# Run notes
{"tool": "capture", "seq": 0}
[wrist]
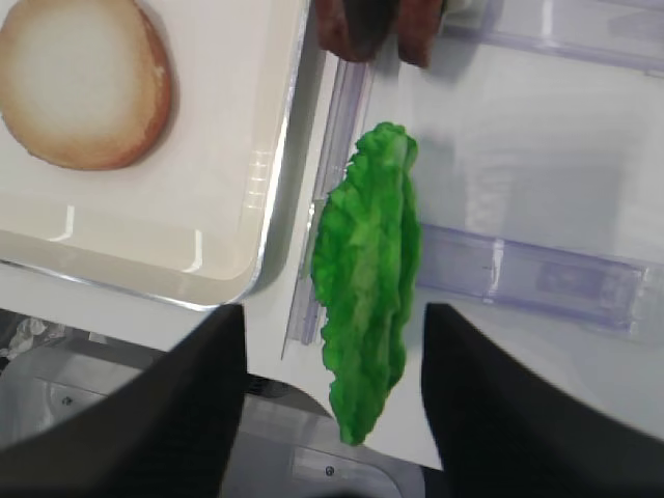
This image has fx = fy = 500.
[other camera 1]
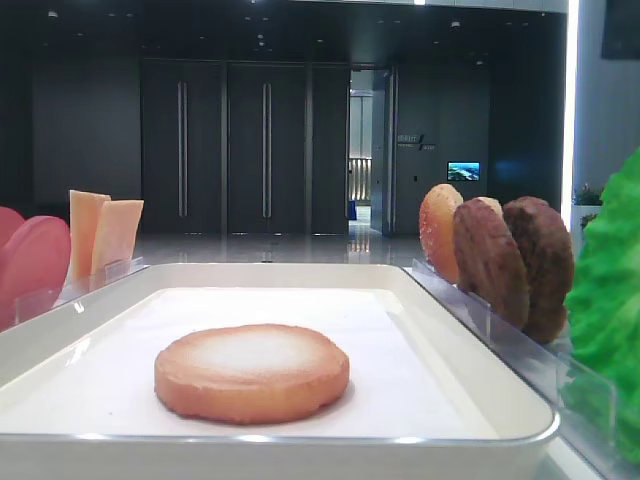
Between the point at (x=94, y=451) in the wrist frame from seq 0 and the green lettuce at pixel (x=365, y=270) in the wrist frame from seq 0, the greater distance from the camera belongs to the green lettuce at pixel (x=365, y=270) in the wrist frame from seq 0.
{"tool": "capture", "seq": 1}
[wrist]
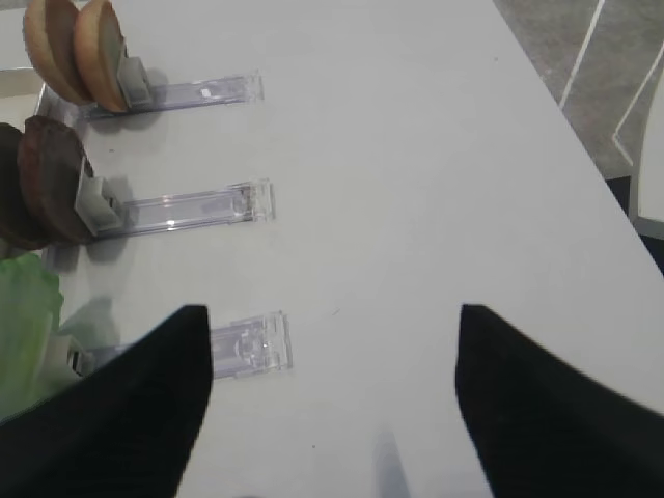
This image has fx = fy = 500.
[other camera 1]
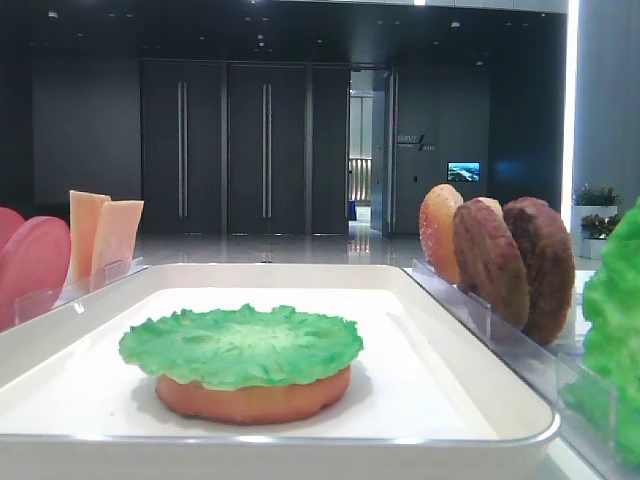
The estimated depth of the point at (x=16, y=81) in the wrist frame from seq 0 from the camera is 27 cm.
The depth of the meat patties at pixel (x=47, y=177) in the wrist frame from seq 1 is 33 cm.
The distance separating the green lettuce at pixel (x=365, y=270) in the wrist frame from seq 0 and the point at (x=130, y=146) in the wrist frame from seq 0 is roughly 15 cm.
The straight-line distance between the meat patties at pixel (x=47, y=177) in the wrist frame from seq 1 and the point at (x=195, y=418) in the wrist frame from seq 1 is 28 cm.
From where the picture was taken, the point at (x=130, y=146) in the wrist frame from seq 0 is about 26 cm away.
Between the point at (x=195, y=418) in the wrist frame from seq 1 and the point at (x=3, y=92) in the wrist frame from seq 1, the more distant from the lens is the point at (x=3, y=92) in the wrist frame from seq 1.
